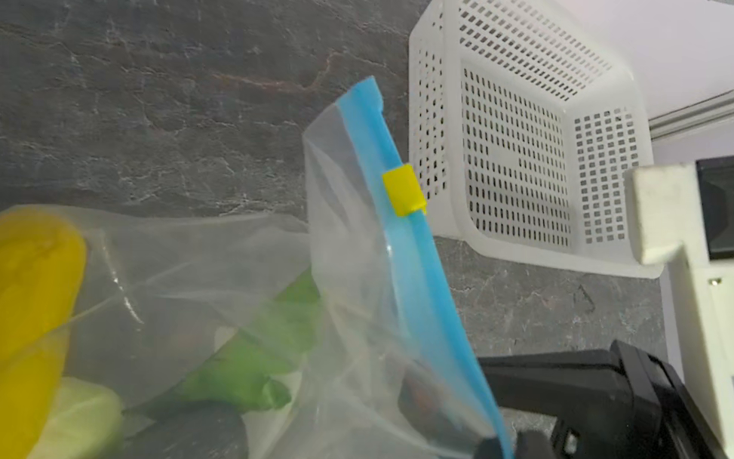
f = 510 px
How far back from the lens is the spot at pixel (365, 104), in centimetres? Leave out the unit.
11.3
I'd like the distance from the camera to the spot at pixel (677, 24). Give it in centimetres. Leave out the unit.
59.5
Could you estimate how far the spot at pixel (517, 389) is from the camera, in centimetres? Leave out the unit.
16.7
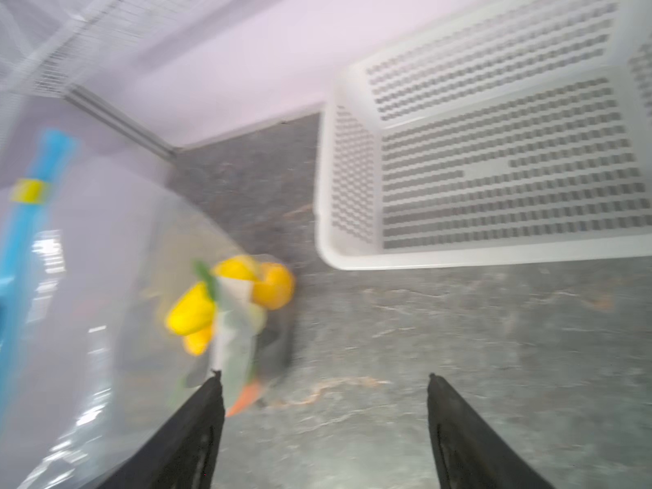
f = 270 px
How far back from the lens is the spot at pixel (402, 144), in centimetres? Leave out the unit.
40.9
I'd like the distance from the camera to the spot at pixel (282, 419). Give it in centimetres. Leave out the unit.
37.9
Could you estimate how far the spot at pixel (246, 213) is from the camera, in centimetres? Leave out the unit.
53.0
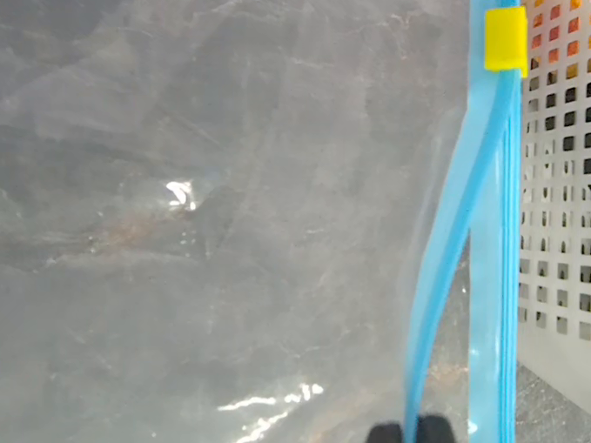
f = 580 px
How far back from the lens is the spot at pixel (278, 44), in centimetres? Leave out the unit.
24.0
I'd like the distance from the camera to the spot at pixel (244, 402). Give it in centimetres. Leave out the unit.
24.4
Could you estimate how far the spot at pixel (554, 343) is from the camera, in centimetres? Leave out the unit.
24.7
